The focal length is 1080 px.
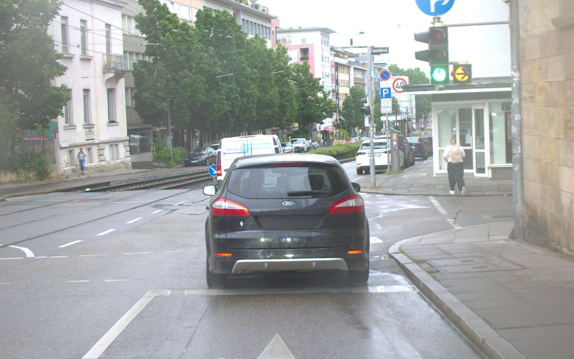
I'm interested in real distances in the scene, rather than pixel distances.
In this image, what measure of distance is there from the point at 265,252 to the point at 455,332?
2481 millimetres

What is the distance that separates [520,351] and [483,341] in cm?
68

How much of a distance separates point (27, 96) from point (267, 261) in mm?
46373

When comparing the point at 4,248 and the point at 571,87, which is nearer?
the point at 571,87

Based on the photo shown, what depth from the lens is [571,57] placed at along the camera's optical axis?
12.8 m

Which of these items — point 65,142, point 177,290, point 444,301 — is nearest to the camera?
point 444,301

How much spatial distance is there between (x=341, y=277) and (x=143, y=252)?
22.8ft

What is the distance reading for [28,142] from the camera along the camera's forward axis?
56.6 m

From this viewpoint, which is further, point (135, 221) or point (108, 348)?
point (135, 221)

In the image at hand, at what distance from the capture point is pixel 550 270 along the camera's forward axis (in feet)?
38.2

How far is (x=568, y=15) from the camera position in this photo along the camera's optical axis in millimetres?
12713

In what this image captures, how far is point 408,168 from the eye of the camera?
41588 millimetres

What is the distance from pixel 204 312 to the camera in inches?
408

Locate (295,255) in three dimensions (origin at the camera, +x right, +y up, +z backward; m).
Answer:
(0.08, -0.76, -10.85)

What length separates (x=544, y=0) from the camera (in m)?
14.0

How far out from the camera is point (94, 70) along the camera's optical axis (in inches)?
2652

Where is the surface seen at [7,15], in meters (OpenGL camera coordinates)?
(-14.12, 8.20, -54.32)

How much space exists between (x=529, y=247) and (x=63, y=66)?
151ft

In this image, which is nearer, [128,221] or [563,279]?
[563,279]

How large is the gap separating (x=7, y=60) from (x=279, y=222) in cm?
4671

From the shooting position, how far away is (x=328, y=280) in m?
11.0

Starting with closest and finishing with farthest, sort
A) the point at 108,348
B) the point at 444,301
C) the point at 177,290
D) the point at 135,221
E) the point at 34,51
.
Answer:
the point at 108,348 → the point at 444,301 → the point at 177,290 → the point at 135,221 → the point at 34,51

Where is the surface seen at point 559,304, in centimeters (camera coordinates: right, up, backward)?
(235, -107, -931)
